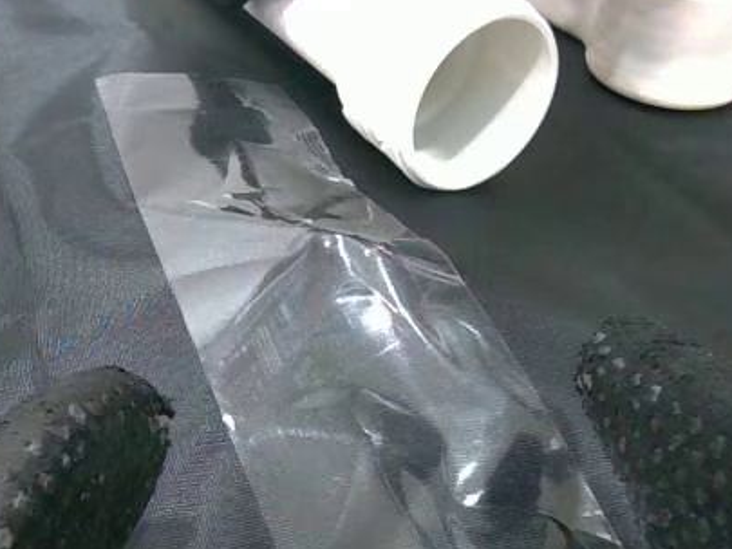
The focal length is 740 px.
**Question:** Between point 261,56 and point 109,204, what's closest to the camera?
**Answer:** point 109,204

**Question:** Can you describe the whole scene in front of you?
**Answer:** A clear, crinkled plastic bag or wrapper lies across a dark cloth-like surface, with shiny reflections on it. Behind it are white, glossy objects, one of them a hollow piece with a round opening. My two dark, textured fingertips show at the lower left and right edges.

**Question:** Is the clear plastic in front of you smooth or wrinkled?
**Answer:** Wrinkled

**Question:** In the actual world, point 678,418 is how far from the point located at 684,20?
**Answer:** 0.221 m

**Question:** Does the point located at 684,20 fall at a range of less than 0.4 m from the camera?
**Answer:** yes

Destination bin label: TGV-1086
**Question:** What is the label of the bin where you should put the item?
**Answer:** TGV-1086

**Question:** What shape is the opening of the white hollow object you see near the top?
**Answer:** The opening is round, looking like an oval from this angle.

